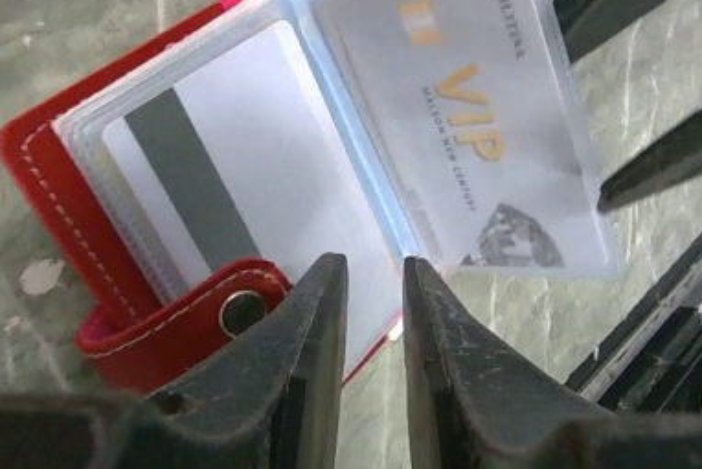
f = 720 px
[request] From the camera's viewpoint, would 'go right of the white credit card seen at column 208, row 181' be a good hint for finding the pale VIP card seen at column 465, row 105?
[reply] Yes
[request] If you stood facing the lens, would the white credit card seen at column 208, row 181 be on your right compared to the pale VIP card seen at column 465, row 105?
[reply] Yes
